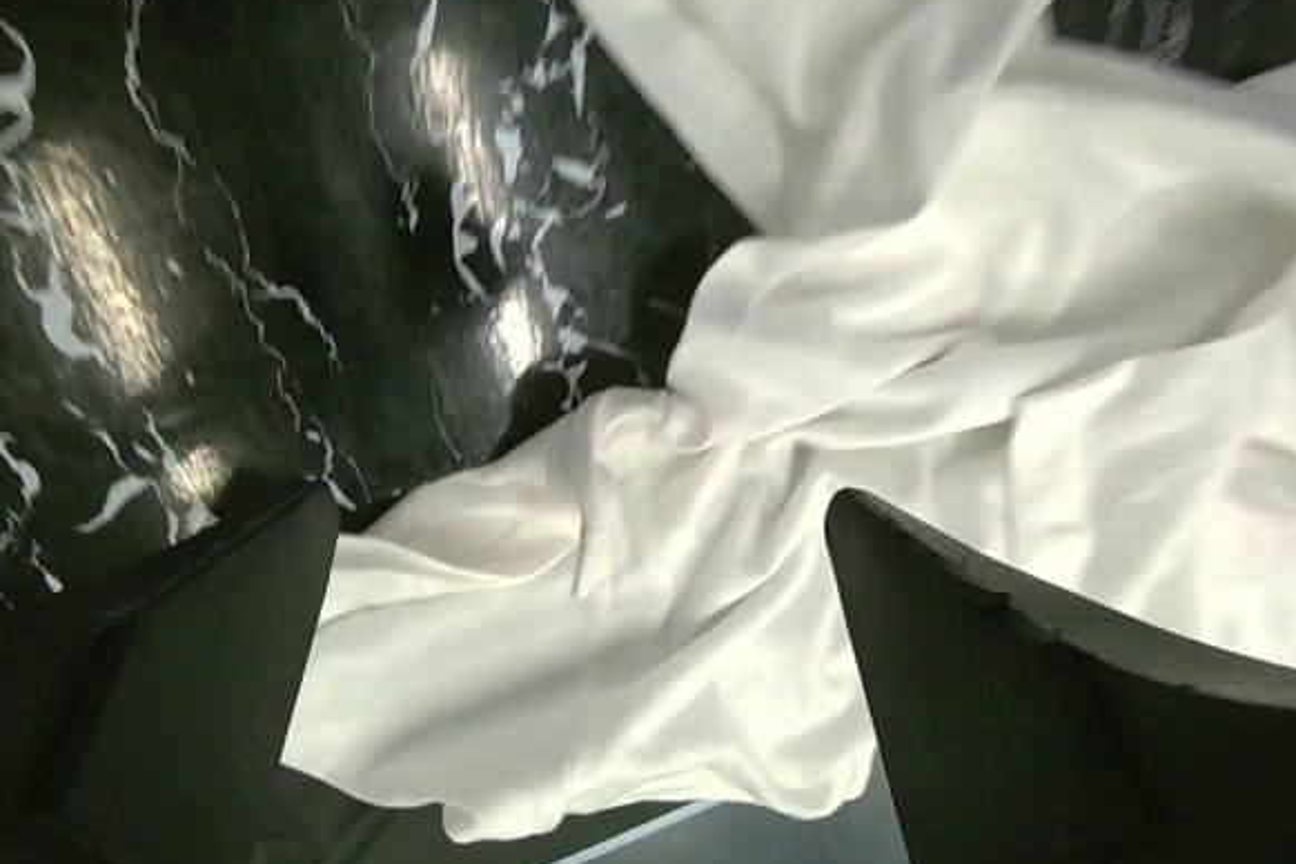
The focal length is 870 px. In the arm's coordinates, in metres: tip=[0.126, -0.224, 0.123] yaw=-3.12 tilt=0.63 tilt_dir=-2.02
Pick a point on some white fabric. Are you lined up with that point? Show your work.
White fabric: pixel (1016, 312)
Spot straight below the gripper: (460, 354)
Error right in the image ≈ 0.187 m
Error up in the image ≈ 0.005 m
Image right, in the arm's axes = (cos(yaw), sin(yaw)) = (cos(-3.12), sin(-3.12)) = (-1.000, -0.022)
Image up, in the arm's axes = (-sin(yaw), cos(yaw)) = (0.022, -1.000)
Move = error right × image right + error up × image up = 0.187 × (-1.000, -0.022) + 0.005 × (0.022, -1.000) = (-0.187, -0.009) m
Goal = tip + move = (0.126, -0.224) + (-0.187, -0.009) = (-0.061, -0.233) m
Distance to move = √((-0.187)² + (-0.009)²) = 0.187 m
Lined up (within 0.02 m)? 0.187 ≥ 0.02, so no
